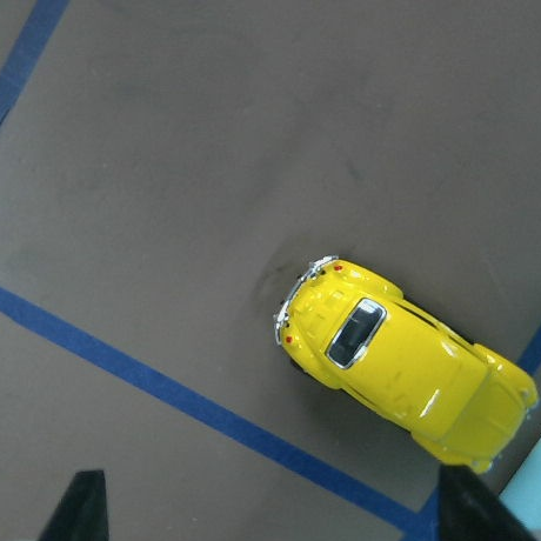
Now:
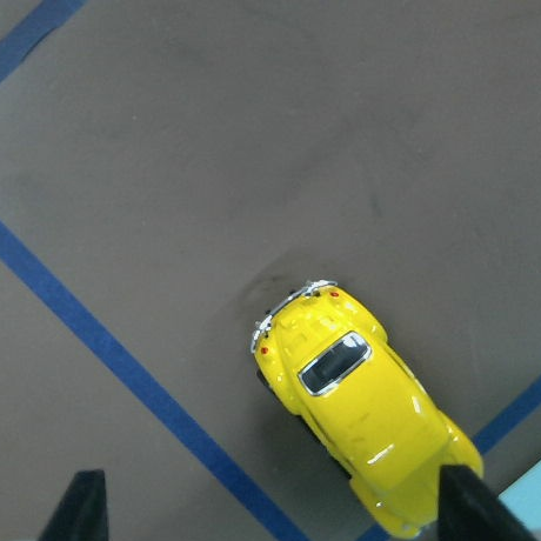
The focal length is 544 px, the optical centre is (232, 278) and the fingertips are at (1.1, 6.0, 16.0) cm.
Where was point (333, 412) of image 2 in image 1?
[368, 378]
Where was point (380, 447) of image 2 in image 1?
[426, 397]
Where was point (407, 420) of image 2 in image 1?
[441, 366]
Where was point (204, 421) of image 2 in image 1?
[256, 419]
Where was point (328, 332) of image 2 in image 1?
[343, 304]
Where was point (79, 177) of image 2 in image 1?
[73, 234]
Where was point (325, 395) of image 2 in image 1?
[355, 365]
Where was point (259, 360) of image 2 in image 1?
[287, 349]
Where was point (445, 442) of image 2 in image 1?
[485, 375]
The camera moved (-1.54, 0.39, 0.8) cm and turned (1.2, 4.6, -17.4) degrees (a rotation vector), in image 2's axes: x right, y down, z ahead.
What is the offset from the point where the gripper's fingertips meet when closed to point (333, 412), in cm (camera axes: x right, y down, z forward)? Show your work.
Same point in image 1: (368, 378)
Lens distortion: small
With the camera's turn undone = (368, 378) rotated by (-1.2, -4.6, 17.4) degrees = (286, 417)
Disparity in x = 286 − 333 = -47 px
Pixels from centre = 286 − 232 = 54 px
Depth = (focal length × move right − pixels from centre × move ahead) ÷ disparity = (544 × (-1.54) − 54 × 0.8) ÷ (-47) = (-837.76 − 43.2) ÷ (-47) = -880.96 ÷ (-47) = 18.7 cm
Right of the camera = (x − centre x) × depth ÷ focal length = (333 − 232) × 18.7 ÷ 544 = 3.5 cm
Down from the camera = (y − centre y) × depth ÷ focal length = (412 − 278) × 18.7 ÷ 544 = 4.6 cm
Offset = (right, down, depth) − fingertips = (3.5, 4.6, 18.7) − (1.1, 6.0, 16.0) = (2.4, -1.4, 2.7) cm
Is that point where the fingertips would close? no
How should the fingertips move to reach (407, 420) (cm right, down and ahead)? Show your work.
Same point in image 1: (441, 366)
Lens distortion: small
With the camera's turn undone = (441, 366) rotated by (-1.2, -4.6, 17.4) degrees = (357, 426)
Disparity in x = 357 − 407 = -50 px
Pixels from centre = 357 − 232 = 125 px
Depth = (focal length × move right − pixels from centre × move ahead) ÷ disparity = (544 × (-1.54) − 125 × 0.8) ÷ (-50) = (-837.76 − 100) ÷ (-50) = -937.76 ÷ (-50) = 18.8 cm
Right of the camera = (x − centre x) × depth ÷ focal length = (407 − 232) × 18.8 ÷ 544 = 6.0 cm
Down from the camera = (y − centre y) × depth ÷ focal length = (420 − 278) × 18.8 ÷ 544 = 4.9 cm
Offset = (right, down, depth) − fingertips = (6.0, 4.9, 18.8) − (1.1, 6.0, 16.0) = (4.9, -1.1, 2.8) cm
Is that point where the fingertips would close? no
